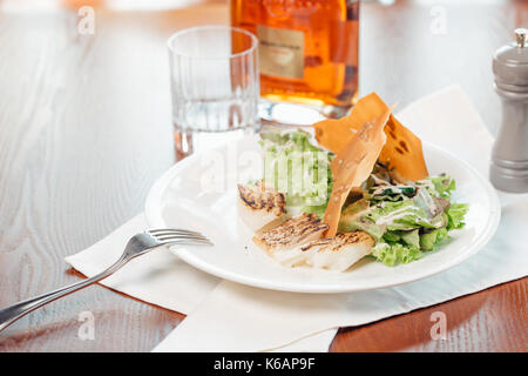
**Question:** will need to grip the drinking glass, how wide is it
**Answer:** I'd put it at 7.7 cm.

**Question:** How much does the crisp flatbread shard at <354, 166> measure along its longest side?
**Answer:** About 10.2 cm.

**Question:** Which of these is closer to the viewer: the drinking glass or the white ceramic plate?
**Answer:** Pretty sure it's the white ceramic plate.

